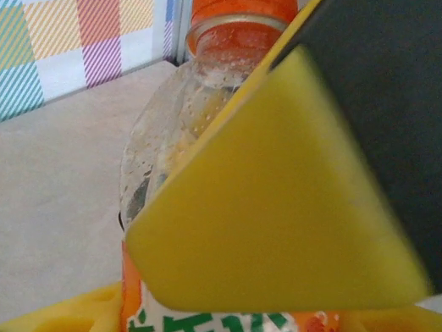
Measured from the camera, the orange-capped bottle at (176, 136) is 0.070 m away.
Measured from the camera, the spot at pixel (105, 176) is 0.497 m away.
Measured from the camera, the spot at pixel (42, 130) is 0.538 m away.
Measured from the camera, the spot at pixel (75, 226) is 0.429 m away.
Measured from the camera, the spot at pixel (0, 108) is 0.531 m away.
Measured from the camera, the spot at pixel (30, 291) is 0.361 m away.
